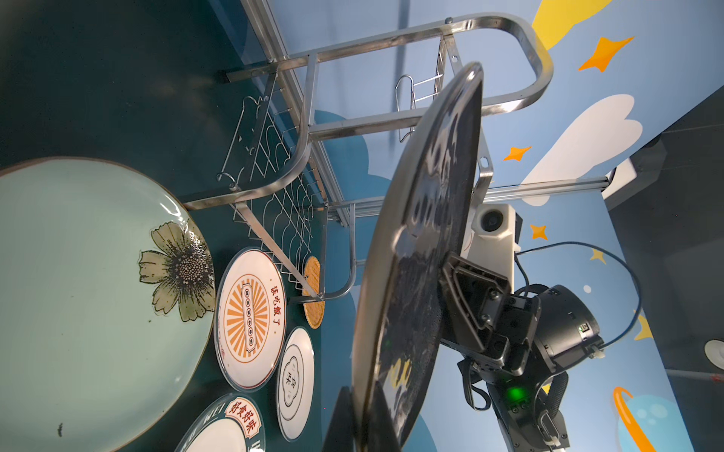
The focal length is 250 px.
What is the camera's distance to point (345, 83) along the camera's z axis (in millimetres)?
493

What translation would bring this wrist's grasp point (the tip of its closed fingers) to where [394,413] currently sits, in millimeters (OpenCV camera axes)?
(20, 24, 32)

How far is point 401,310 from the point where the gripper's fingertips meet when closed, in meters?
0.036

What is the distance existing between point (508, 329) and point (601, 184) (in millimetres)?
939

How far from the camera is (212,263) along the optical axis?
0.942ft

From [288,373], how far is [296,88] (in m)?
0.495

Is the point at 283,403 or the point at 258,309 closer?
the point at 258,309

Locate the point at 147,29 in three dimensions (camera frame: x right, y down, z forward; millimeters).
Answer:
(-206, -205, 252)

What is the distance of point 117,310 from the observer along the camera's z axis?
0.659ft

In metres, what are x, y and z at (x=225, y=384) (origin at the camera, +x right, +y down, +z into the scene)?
(-0.169, 0.160, 0.328)

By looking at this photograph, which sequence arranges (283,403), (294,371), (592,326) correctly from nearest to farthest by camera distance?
(592,326) < (283,403) < (294,371)

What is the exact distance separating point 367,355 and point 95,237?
0.231m

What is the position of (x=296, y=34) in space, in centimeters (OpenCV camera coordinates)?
(-9.7, -32.5, 40.8)

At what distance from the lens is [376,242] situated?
0.070 metres

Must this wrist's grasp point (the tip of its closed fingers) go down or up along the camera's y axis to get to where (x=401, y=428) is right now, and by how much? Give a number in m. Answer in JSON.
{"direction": "down", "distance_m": 0.043}

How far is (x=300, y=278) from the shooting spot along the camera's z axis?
1.337ft

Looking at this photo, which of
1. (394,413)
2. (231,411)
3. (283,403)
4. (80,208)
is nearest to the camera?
(394,413)

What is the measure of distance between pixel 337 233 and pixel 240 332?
0.589m

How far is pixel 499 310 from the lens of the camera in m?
0.196

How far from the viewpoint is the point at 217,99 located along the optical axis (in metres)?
0.348

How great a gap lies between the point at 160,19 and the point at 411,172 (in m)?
0.361

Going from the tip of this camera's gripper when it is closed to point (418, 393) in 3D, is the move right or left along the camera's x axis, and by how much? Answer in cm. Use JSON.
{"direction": "right", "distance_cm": 4.5}

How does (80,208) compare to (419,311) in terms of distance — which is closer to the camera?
(419,311)

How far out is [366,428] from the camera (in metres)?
0.073

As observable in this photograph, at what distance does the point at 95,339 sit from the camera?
0.185m

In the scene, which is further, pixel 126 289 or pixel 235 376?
pixel 235 376

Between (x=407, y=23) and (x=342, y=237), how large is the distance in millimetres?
604
